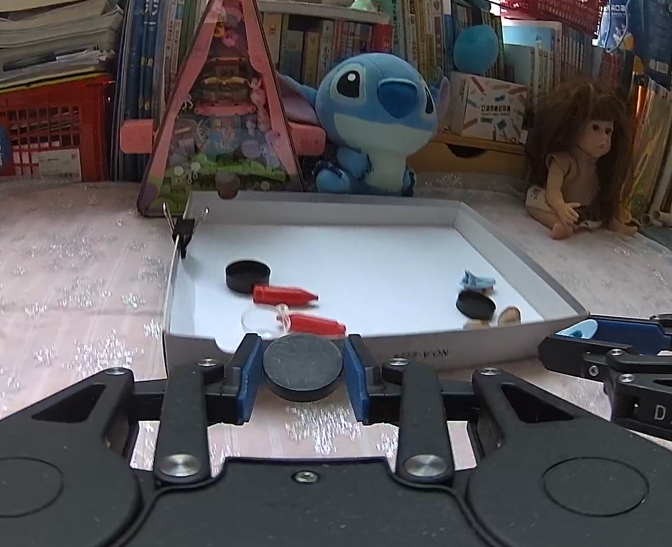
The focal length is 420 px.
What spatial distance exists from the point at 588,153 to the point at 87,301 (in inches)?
25.38

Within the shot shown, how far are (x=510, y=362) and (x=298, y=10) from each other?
47.3 centimetres

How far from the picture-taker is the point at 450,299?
33.9cm

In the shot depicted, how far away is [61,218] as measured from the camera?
0.356 metres

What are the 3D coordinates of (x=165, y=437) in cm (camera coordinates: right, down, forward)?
(-3.1, 3.0, 6.8)

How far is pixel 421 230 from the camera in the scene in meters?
0.452

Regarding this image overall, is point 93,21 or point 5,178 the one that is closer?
point 93,21

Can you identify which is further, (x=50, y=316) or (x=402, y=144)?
(x=402, y=144)

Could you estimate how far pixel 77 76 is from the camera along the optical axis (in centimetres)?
36.5

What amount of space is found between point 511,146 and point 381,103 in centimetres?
30.1

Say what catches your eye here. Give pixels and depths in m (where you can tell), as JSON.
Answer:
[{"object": "blue plush", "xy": [378, 115], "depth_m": 0.420}, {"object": "pink triangular toy house", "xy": [223, 115], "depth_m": 0.396}, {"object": "blue clip", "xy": [477, 280], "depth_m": 0.352}, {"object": "doll", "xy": [580, 158], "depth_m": 0.533}, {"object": "black round cap", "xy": [302, 365]}, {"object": "black binder clip", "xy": [184, 229], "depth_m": 0.306}]

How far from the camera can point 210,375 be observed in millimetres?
103

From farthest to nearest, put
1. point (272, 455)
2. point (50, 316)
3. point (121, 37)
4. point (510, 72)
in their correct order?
point (510, 72) > point (121, 37) > point (50, 316) > point (272, 455)

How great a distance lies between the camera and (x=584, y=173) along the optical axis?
0.539 meters

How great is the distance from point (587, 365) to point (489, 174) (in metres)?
0.501

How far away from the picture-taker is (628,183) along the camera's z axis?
658 mm

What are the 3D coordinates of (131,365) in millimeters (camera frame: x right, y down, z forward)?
(-118, 56, 220)

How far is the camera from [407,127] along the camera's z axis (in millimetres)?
434
